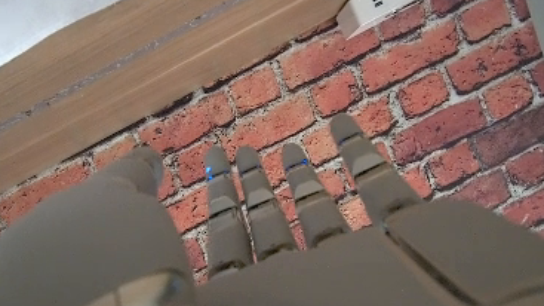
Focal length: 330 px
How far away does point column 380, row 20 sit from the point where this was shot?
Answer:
About 0.592 m.
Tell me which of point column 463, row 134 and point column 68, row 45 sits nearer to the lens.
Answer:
Point column 68, row 45 is in front.
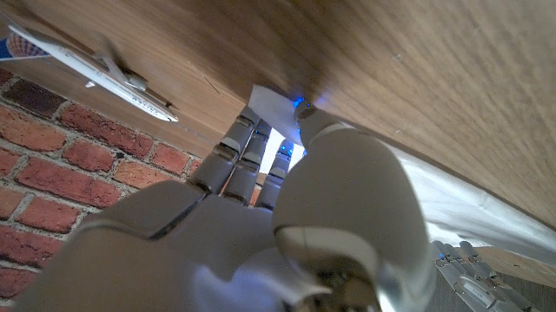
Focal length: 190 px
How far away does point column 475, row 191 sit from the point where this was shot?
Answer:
About 0.165 m.
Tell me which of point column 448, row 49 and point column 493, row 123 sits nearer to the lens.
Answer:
Point column 448, row 49 is in front.
